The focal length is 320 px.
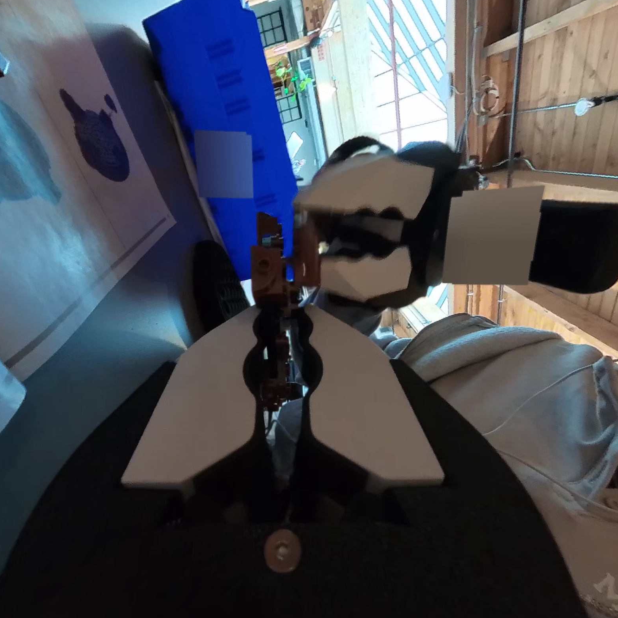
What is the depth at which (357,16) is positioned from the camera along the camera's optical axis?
16.972 ft

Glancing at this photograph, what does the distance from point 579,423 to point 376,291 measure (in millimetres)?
217

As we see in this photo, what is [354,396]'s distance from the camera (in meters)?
0.08

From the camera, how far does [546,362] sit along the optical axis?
0.31 m

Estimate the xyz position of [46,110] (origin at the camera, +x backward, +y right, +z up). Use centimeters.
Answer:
(-13.9, -11.8, 8.8)

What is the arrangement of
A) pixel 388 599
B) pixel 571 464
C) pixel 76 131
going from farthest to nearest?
pixel 571 464 > pixel 76 131 > pixel 388 599

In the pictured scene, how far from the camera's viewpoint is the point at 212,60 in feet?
1.03

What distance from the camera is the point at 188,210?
1.043 ft

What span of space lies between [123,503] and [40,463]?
59 mm

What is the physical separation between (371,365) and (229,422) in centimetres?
4.4

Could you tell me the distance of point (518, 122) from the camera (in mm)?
3562

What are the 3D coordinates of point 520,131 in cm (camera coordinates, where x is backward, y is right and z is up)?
(-357.6, 212.2, 177.9)

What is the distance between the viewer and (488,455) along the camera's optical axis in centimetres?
6.9

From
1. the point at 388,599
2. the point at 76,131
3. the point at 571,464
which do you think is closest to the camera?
the point at 388,599

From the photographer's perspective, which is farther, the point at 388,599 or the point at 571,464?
the point at 571,464

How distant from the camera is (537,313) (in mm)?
3818

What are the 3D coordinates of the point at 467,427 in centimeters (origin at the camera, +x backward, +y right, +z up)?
(-7.5, 3.6, -2.8)

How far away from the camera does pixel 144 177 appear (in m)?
0.23

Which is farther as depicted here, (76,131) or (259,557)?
(76,131)

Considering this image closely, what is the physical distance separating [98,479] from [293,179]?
359 millimetres

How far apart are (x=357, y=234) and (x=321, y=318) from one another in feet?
0.37

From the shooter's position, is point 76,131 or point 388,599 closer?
point 388,599

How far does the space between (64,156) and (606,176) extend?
12.362ft
